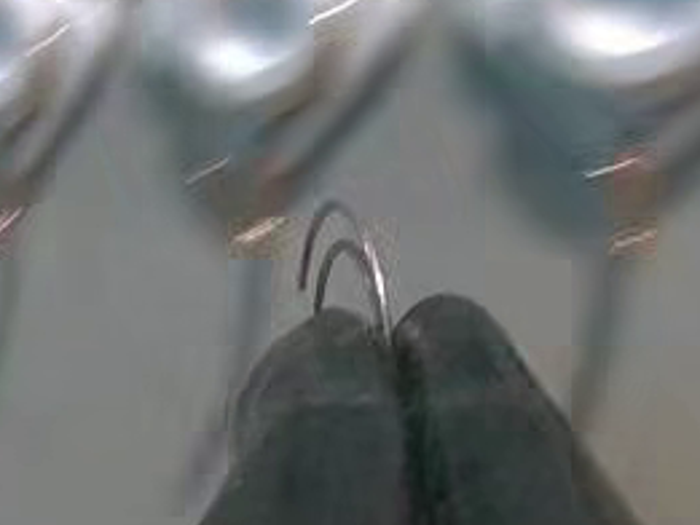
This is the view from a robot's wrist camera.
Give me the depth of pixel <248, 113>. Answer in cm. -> 17.8
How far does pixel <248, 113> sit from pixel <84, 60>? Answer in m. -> 0.036
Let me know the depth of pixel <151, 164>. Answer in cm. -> 18.9
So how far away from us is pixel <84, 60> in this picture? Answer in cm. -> 19.4
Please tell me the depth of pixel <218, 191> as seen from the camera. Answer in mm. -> 183
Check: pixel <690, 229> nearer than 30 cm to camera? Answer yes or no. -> yes
